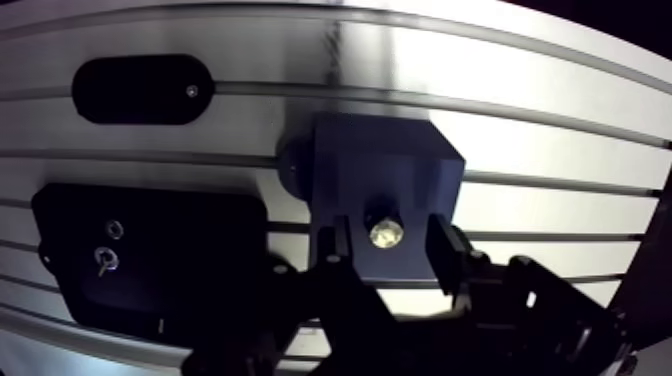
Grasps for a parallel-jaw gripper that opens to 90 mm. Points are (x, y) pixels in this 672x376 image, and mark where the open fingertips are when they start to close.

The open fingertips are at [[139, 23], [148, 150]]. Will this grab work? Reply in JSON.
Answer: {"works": true}

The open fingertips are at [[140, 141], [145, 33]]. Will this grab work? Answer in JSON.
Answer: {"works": true}

